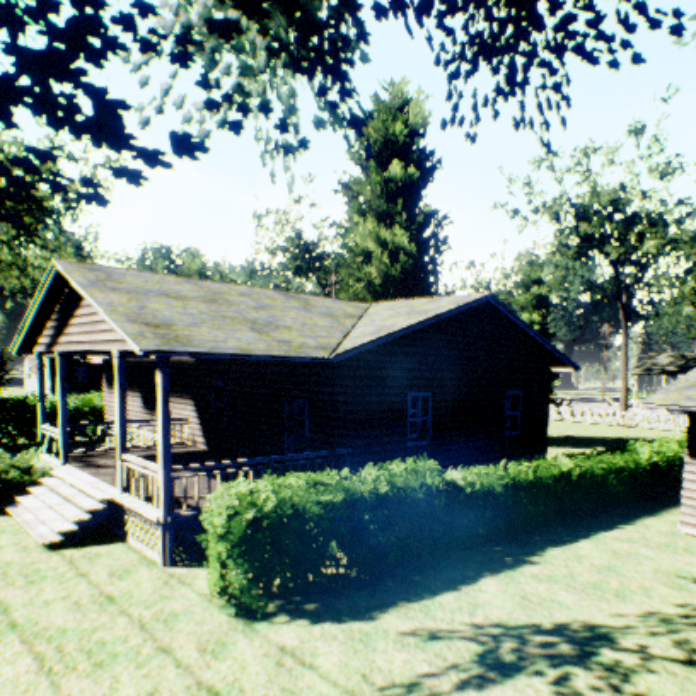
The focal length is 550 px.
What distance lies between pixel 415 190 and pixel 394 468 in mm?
23616

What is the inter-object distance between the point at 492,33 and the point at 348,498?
8035mm

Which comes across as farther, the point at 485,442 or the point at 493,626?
the point at 485,442

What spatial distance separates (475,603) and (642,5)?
959cm

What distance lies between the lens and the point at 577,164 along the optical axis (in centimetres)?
4147

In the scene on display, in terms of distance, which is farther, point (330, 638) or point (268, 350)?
point (268, 350)

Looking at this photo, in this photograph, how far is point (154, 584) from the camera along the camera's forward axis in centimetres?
1050

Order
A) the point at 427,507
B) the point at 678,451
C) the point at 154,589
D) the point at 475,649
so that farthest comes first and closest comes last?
the point at 678,451 → the point at 427,507 → the point at 154,589 → the point at 475,649

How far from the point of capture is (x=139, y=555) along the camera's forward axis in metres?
12.2

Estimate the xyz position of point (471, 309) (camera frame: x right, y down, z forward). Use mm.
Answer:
(4088, -1179, 17800)

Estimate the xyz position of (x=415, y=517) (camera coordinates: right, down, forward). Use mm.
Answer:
(1427, 3587, 11009)

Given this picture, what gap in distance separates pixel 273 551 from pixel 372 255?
23875 mm

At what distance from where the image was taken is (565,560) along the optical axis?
11.5 meters

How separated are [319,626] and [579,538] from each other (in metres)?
7.98

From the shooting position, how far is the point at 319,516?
31.7 ft

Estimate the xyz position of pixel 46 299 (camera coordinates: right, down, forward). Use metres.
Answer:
(-8.21, -1.18, 16.50)

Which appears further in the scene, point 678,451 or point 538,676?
point 678,451

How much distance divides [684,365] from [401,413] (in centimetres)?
4509

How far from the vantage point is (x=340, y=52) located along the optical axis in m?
8.67

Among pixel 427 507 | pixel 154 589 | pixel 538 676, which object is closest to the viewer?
pixel 538 676

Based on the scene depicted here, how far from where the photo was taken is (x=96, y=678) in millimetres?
7255

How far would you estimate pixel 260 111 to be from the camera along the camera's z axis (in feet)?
25.4

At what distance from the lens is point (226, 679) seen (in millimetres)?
7099
